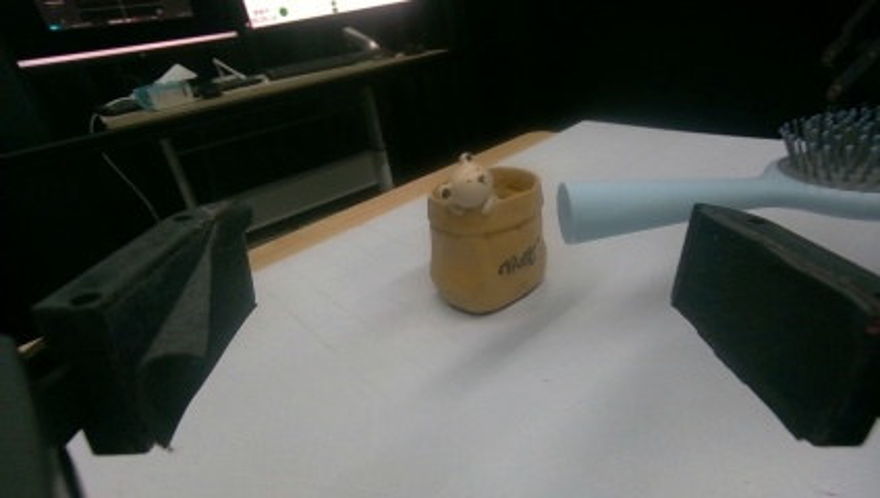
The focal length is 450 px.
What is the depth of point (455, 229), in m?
0.276
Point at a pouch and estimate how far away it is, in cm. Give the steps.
Location: (484, 241)
Edge pixels: (433, 242), (543, 238)
Size in the image = √((543 − 433)² + (242 − 238)²) = 110 px
True size ≈ 7.3 cm
Depth = focal length × true size ÷ size in the image = 450 × 7.3 ÷ 110 = 29.9 cm
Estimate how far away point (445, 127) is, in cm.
221.9
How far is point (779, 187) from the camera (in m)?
0.207
